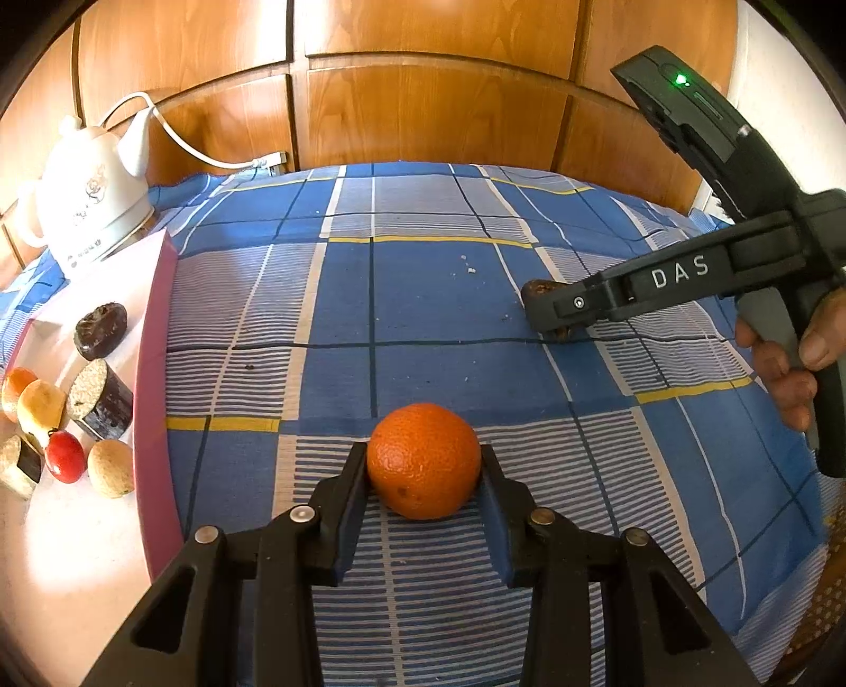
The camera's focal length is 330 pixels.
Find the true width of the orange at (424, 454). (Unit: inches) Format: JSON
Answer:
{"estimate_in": 1.4}
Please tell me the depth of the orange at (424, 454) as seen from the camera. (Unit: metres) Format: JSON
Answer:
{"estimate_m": 0.095}
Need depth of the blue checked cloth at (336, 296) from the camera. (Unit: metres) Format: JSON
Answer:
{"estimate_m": 0.186}
